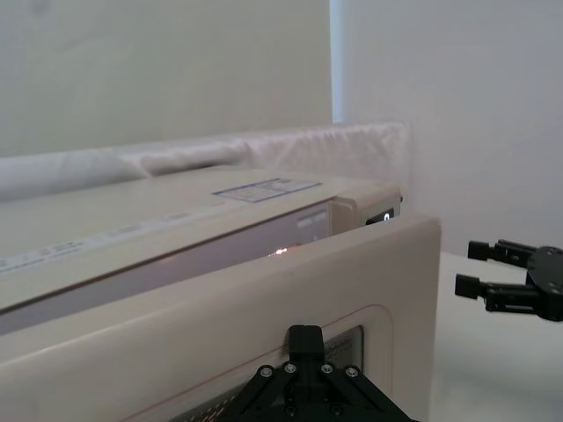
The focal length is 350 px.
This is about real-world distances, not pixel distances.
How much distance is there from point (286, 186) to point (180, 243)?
0.532 feet

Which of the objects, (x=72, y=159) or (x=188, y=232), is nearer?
(x=188, y=232)

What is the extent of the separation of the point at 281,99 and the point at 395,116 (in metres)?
0.308

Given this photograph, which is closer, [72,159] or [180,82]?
[72,159]

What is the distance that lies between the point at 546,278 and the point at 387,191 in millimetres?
144

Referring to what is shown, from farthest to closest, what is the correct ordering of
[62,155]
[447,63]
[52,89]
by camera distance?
[447,63] > [52,89] > [62,155]

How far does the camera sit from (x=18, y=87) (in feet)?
1.474

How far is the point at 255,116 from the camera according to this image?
746 mm

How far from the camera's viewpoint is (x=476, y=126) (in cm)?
80.0

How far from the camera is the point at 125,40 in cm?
53.4

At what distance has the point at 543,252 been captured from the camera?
31.6 cm

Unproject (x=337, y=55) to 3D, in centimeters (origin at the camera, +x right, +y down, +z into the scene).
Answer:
(13.7, -40.5, 90.6)

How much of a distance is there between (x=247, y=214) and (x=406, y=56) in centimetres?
76.6

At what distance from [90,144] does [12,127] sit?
9.4 cm

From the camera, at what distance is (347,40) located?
2.935 feet

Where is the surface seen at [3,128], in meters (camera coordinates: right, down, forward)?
(-0.360, -0.106, 0.444)

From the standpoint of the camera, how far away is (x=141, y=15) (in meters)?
0.544

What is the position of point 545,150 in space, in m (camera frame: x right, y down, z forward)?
(0.551, -0.127, 0.728)

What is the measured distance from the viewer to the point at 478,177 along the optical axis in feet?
2.710

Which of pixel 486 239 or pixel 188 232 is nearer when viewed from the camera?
pixel 188 232

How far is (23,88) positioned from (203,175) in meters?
0.263

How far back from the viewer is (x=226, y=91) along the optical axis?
2.242ft

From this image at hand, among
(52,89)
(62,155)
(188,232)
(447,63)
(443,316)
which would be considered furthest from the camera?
(447,63)
